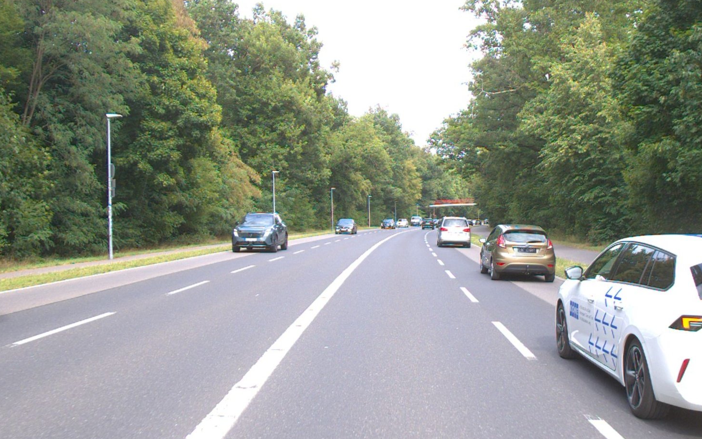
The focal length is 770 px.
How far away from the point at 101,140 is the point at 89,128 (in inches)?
26.5

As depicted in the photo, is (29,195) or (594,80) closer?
(29,195)

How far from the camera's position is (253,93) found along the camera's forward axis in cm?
7160

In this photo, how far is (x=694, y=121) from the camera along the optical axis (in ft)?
85.9

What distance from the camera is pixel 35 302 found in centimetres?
1381

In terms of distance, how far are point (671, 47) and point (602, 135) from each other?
1278 centimetres

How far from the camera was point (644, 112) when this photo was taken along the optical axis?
26381 mm

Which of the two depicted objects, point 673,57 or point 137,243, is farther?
point 137,243

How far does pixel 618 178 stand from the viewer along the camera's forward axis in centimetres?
4101

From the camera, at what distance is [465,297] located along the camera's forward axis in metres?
15.7

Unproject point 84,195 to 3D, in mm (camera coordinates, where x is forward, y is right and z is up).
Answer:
(35890, -12122, 1050)

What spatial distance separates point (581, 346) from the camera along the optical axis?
8093 mm

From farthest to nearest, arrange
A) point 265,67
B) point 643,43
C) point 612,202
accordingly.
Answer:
point 265,67 > point 612,202 > point 643,43

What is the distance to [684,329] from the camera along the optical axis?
535 centimetres

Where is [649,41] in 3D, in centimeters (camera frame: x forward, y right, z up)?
(2723, 1066, 609)

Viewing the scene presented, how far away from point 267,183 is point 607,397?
6735 cm

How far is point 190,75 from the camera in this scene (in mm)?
40502

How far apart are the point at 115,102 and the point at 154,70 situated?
245 centimetres

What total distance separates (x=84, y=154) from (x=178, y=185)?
15.7 meters

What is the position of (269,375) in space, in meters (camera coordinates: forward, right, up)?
(7.79, -0.81, -1.48)

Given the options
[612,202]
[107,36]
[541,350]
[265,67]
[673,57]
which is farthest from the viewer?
[265,67]

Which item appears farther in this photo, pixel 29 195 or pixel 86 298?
pixel 29 195

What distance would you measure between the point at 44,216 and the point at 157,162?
866cm
